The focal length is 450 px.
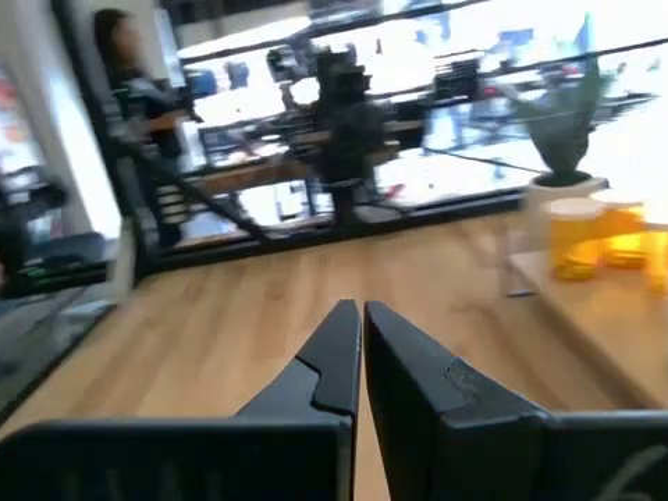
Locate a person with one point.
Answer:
(121, 63)

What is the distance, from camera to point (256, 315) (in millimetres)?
561

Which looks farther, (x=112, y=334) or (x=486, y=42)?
(x=486, y=42)

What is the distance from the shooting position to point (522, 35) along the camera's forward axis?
2.769m

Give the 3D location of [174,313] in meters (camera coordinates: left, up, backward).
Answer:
(0.217, -0.086, -0.613)

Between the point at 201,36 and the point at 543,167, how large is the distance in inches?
115.69

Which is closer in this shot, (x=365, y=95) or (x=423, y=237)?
(x=365, y=95)

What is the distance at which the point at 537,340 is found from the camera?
1.336 ft

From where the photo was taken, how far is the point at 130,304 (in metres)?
0.681

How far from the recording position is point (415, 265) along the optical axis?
0.613 m

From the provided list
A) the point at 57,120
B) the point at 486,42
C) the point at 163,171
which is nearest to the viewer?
the point at 163,171

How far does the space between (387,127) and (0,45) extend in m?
3.768

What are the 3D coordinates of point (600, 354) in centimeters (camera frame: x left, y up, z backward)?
(-18.4, -7.2, -31.3)

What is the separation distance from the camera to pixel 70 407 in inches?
17.40

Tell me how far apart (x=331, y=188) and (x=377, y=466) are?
51.0 centimetres

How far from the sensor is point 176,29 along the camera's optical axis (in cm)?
295.3

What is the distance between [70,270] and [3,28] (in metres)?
3.385

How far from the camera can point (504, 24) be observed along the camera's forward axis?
9.085 feet
